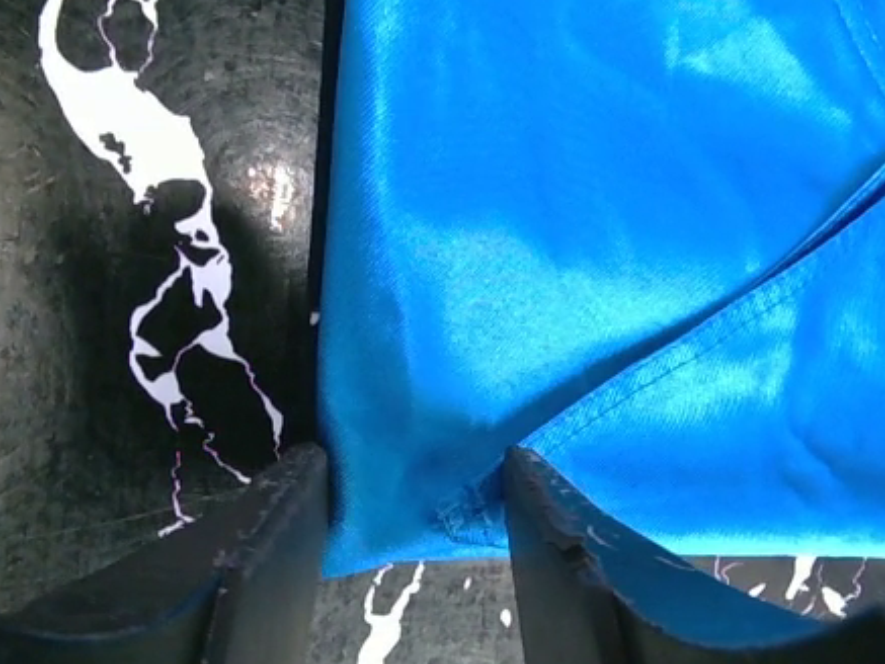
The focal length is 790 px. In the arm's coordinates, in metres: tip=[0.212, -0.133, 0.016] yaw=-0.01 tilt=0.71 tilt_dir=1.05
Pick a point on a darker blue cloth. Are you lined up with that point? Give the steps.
Darker blue cloth: pixel (699, 187)
Where the gripper would land, going straight down: (405, 461)
Error right in the picture ≈ 0.064 m
Error up in the picture ≈ 0.052 m
Picture right, in the arm's axes = (cos(yaw), sin(yaw)) = (cos(-0.01), sin(-0.01)) = (1.000, -0.010)
Picture up, in the arm's axes = (-sin(yaw), cos(yaw)) = (0.010, 1.000)
Move = error right × picture right + error up × picture up = 0.064 × (1.000, -0.010) + 0.052 × (0.010, 1.000) = (0.065, 0.051) m
Target = tip + move = (0.212, -0.133) + (0.065, 0.051) = (0.277, -0.082) m
Length of the move = √(0.065² + 0.051²) = 0.083 m
Lined up (within 0.02 m)? 0.083 ≥ 0.02, so no
